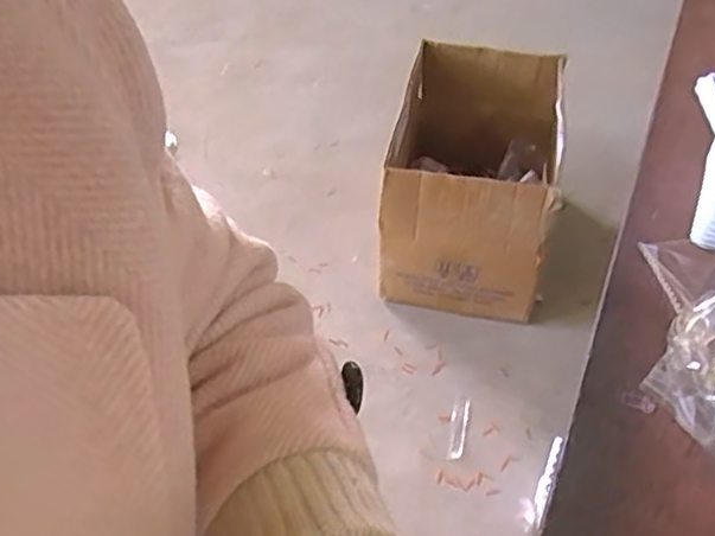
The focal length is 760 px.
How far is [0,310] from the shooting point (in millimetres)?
215

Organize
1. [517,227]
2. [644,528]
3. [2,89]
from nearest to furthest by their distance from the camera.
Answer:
[2,89] → [644,528] → [517,227]

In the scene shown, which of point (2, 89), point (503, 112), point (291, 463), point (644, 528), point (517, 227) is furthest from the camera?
point (503, 112)

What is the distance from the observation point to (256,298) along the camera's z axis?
377 mm

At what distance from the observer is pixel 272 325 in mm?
366

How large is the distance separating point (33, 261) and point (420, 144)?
1382 mm

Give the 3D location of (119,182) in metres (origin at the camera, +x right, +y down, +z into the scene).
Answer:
(-0.075, -0.027, 0.240)

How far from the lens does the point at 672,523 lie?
1.230 ft

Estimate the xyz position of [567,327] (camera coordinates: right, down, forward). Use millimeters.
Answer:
(372, 106, 1329)

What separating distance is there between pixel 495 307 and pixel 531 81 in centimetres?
42.8

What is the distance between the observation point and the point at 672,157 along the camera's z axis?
1.776ft

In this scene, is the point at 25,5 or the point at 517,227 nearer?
the point at 25,5

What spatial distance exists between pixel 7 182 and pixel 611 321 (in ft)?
1.148

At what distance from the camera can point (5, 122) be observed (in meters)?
0.223

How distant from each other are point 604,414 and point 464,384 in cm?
86.5

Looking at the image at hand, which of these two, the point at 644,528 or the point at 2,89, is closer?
the point at 2,89

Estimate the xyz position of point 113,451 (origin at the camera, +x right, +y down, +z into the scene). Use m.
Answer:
(-0.076, 0.057, 0.238)

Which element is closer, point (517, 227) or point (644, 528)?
point (644, 528)

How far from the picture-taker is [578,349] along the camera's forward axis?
1.285 metres

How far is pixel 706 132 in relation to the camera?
0.571m

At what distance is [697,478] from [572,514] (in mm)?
69

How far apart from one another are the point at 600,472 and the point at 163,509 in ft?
0.792

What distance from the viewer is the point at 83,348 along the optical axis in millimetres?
233
